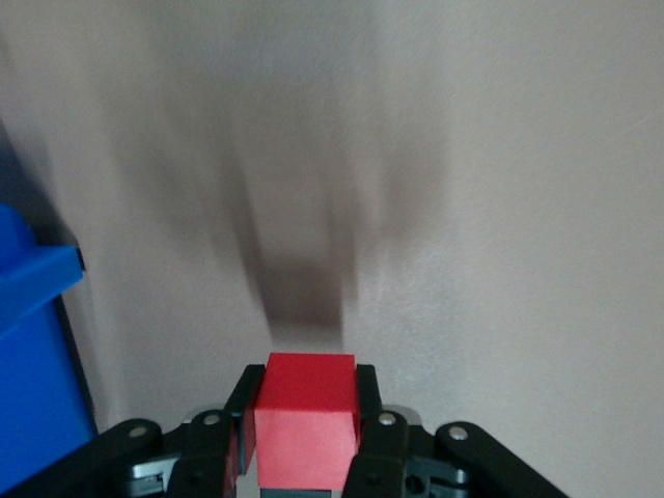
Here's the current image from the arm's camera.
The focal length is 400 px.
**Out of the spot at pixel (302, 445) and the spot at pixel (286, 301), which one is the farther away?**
The spot at pixel (286, 301).

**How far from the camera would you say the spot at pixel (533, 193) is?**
~17.0 centimeters.

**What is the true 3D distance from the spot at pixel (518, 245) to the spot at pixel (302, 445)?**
~12.3 centimeters.

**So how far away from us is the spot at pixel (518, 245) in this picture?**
~17.8 centimeters.

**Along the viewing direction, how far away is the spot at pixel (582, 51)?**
~15.0 centimeters.

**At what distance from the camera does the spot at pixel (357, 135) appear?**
~16.7 centimeters.

